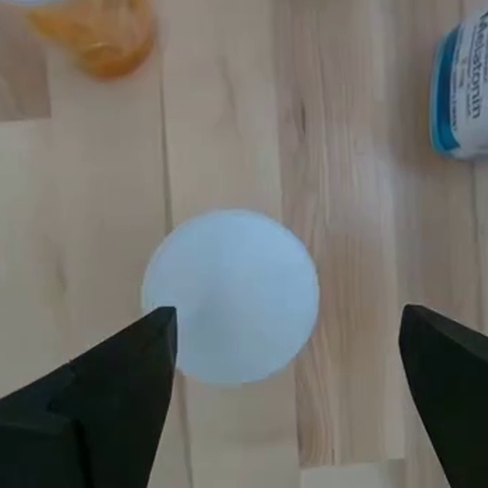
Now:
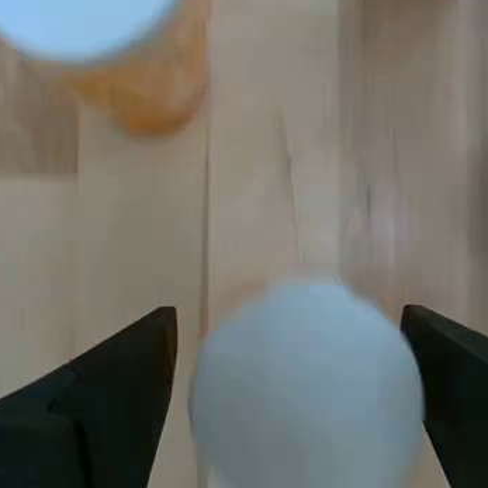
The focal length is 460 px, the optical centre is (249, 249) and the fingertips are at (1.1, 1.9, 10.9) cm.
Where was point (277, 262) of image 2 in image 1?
[228, 182]
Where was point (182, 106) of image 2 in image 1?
[134, 45]
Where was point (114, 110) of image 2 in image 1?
[76, 52]
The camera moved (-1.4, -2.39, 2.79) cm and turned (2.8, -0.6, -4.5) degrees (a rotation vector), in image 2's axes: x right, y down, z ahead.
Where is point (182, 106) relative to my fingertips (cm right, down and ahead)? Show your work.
In image 1: (134, 45)
Lens distortion: small
Corrected for the turn = (134, 45) rotated by (-2.8, 0.6, 4.5) degrees = (156, 64)
Shift in y = 64 - 106 = -42 px
Pixels from centre = 64 - 249 = -185 px
Depth = (focal length · move down - pixels from centre · move ahead) / shift = (460 · (-2.39) - (-185) · 2.79) / (-42) = (-1099.4 - (-516.15)) / (-42) = -583.25 / (-42) = 13.9 cm
Right of the camera = (x - centre x) · depth / focal length = (182 - 249) · 13.9 / 460 = -2.0 cm
Down from the camera = (y - centre y) · depth / focal length = (106 - 249) · 13.9 / 460 = -4.3 cm
From the fingertips = (right, down, depth) - fingertips = (-2.0, -4.3, 13.9) - (1.1, 1.9, 10.9) = (-3.1, -6.2, 3.0) cm
Between the fingers? no
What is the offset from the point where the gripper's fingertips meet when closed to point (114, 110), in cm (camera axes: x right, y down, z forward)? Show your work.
In image 1: (76, 52)
Lens distortion: small
Corrected for the turn = (76, 52) rotated by (-2.8, 0.6, 4.5) degrees = (100, 66)
Shift in y = 66 - 110 = -44 px
Pixels from centre = 66 - 249 = -183 px
Depth = (focal length · move down - pixels from centre · move ahead) / shift = (460 · (-2.39) - (-183) · 2.79) / (-44) = (-1099.4 - (-510.57)) / (-44) = -588.83 / (-44) = 13.4 cm
Right of the camera = (x - centre x) · depth / focal length = (114 - 249) · 13.4 / 460 = -3.9 cm
Down from the camera = (y - centre y) · depth / focal length = (110 - 249) · 13.4 / 460 = -4.0 cm
From the fingertips = (right, down, depth) - fingertips = (-3.9, -4.0, 13.4) - (1.1, 1.9, 10.9) = (-5.0, -5.9, 2.5) cm
Between the fingers? no
